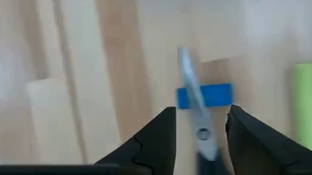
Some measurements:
1. Tell me the gap between the fingertips and the red-handled scissors located at 198,129.
11 cm
